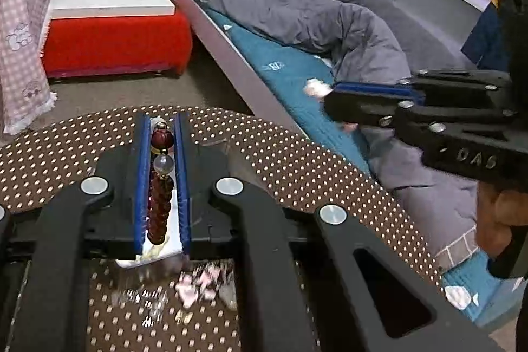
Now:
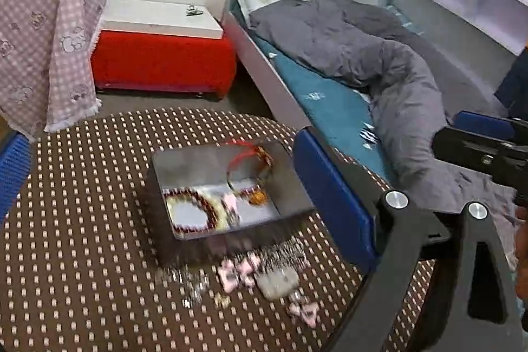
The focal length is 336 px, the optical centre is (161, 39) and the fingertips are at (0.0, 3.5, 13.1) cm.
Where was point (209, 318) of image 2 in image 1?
[173, 335]
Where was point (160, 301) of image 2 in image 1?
[119, 323]
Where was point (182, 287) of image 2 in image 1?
[140, 307]
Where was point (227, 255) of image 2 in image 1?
[184, 269]
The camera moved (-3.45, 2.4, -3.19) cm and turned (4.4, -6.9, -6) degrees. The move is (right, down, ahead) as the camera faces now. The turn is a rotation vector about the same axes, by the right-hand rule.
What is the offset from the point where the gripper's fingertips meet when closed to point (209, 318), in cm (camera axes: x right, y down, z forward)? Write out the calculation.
In image 1: (173, 335)
Lens distortion: too large to triangulate
Depth by eye: about 20.2 cm
Right of the camera: about 4.0 cm
Down from the camera: about 23.0 cm
Offset = (right, down, depth) - fingertips = (4.0, 23.0, 20.2) - (0.0, 3.5, 13.1) = (4.0, 19.5, 7.1) cm
Between the fingers? no
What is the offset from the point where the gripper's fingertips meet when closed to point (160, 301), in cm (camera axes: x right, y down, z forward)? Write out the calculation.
In image 1: (119, 323)
Lens distortion: too large to triangulate
Depth by eye: about 21.4 cm
Right of the camera: about 0.0 cm
Down from the camera: about 21.7 cm
Offset = (right, down, depth) - fingertips = (0.0, 21.7, 21.4) - (0.0, 3.5, 13.1) = (0.0, 18.2, 8.3) cm
Between the fingers? no
